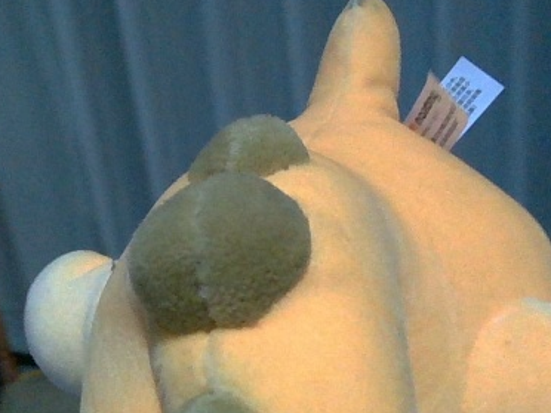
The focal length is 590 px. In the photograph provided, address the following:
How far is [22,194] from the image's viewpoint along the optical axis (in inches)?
39.78

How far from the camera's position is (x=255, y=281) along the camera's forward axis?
0.072 metres

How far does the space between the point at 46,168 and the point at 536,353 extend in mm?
998

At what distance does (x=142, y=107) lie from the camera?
1005 millimetres

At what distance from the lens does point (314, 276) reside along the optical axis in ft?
0.260

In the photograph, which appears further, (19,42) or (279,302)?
(19,42)

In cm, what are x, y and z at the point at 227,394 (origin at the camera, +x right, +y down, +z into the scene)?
(-0.6, 2.3, 7.0)

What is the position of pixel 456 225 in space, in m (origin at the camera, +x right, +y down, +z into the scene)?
(0.044, 0.005, 0.147)

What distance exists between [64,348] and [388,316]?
12.1 centimetres

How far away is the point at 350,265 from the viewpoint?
3.31 inches

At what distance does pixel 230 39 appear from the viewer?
101.5 cm

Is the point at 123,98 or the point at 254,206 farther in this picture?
the point at 123,98

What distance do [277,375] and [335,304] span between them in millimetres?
13

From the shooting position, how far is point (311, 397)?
0.070 m

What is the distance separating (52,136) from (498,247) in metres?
0.968

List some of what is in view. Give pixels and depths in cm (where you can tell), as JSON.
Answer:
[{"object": "paper tag", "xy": [455, 107]}, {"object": "orange plush toy", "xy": [338, 317], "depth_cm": 7.7}]

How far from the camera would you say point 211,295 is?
71mm

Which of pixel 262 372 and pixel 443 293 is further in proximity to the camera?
pixel 443 293
